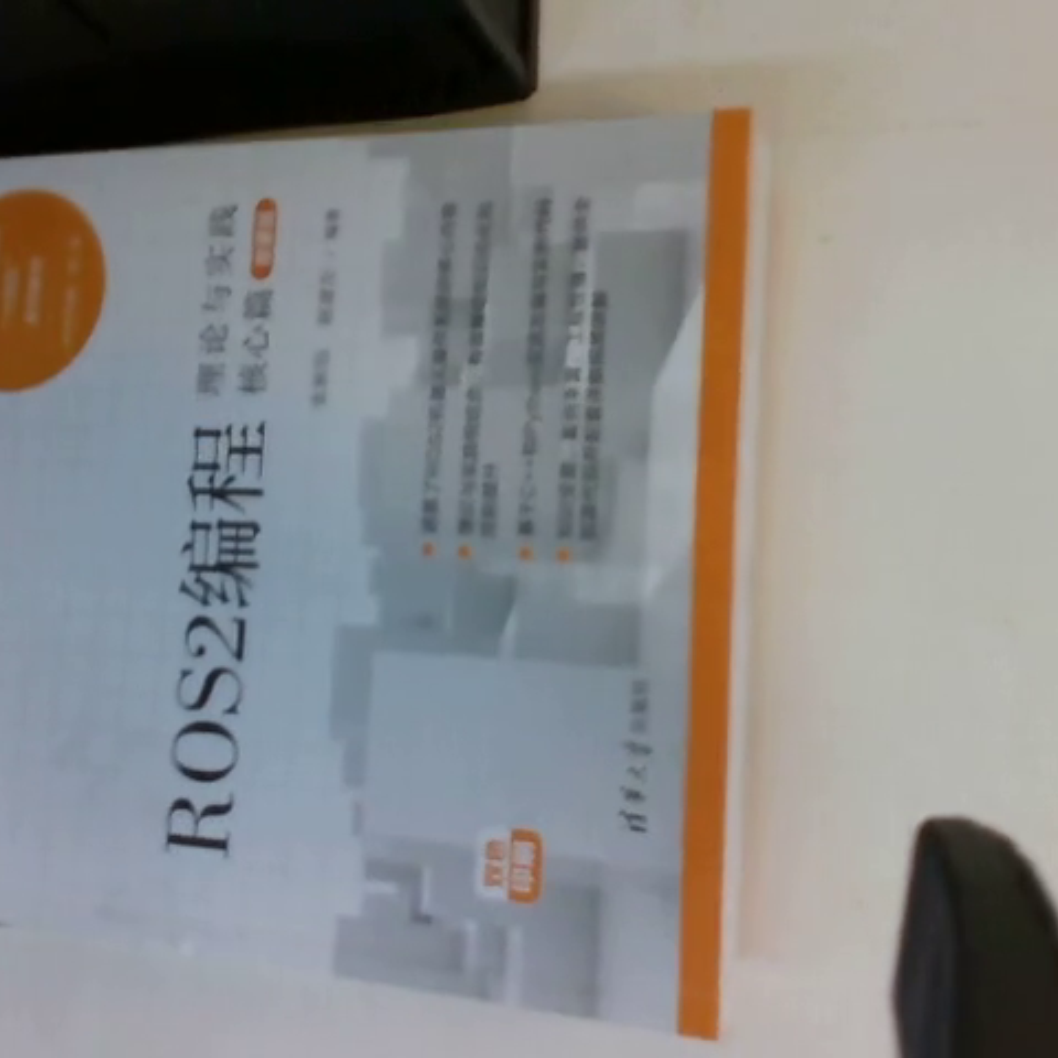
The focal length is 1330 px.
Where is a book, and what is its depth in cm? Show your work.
Pixel: (289, 554)
Endpoints: (298, 142), (298, 966)
Apparent span = 966 − 142 = 824 px
Physical span ≈ 14.7 cm
Distance from the camera = focal length × physical span ÷ apparent span = 1330 × 14.7 ÷ 824 = 23.7 cm
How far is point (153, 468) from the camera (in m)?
0.249
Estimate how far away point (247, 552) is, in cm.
24.1
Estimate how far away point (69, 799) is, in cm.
25.4
